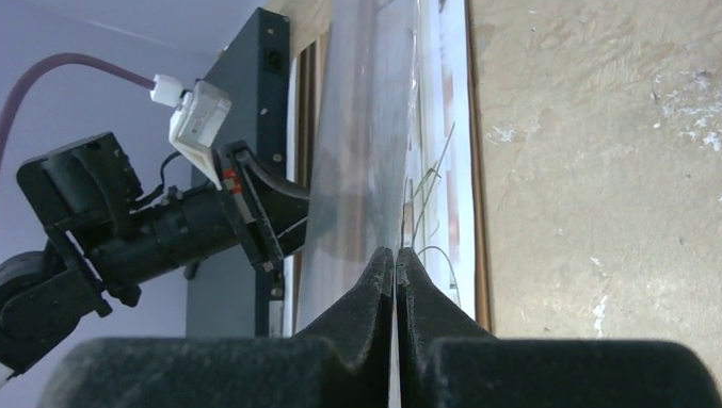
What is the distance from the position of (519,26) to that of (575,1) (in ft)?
0.135

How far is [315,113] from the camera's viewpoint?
0.537 m

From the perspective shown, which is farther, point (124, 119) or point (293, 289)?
point (124, 119)

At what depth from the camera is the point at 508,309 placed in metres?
0.293

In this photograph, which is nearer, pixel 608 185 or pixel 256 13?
pixel 608 185

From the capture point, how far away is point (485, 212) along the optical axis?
31.7 cm

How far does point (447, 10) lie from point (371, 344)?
13.58 inches

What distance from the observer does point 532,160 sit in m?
0.289

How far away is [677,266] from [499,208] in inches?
4.57

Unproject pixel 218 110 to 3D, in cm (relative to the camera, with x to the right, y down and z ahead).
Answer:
(-10.2, -6.8, 34.4)

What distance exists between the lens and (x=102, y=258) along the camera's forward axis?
0.360m

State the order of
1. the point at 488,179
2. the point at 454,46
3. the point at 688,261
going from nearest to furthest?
the point at 688,261 < the point at 488,179 < the point at 454,46

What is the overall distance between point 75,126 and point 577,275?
0.795m

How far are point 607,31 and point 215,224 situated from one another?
0.305 m

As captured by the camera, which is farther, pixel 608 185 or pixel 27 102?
pixel 27 102

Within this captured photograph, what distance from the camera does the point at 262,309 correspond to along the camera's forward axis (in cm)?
53.6

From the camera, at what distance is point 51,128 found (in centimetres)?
75.8

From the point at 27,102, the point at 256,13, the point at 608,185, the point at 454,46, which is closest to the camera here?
the point at 608,185

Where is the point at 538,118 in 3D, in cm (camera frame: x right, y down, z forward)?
(11.3, -5.5, 28.8)

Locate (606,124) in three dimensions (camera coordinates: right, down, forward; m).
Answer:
(0.138, -0.045, 0.250)

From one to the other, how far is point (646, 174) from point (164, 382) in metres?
0.256

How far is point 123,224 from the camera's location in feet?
1.176

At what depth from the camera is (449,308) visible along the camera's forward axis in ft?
0.303
